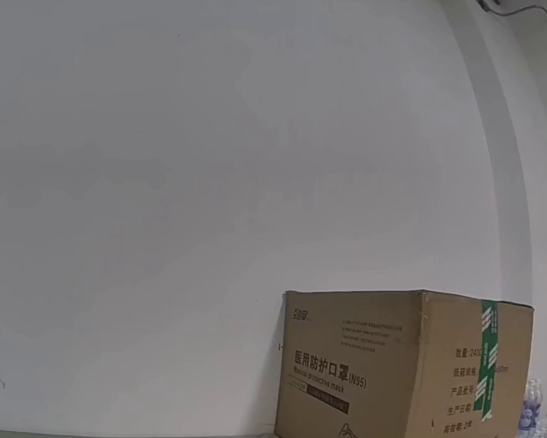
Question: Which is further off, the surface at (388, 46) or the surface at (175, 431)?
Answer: the surface at (388, 46)

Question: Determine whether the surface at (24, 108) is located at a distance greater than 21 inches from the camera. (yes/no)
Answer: yes

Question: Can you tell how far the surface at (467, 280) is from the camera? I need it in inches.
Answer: ~62.4 inches

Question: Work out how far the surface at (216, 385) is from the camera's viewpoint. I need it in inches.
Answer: ~40.1 inches

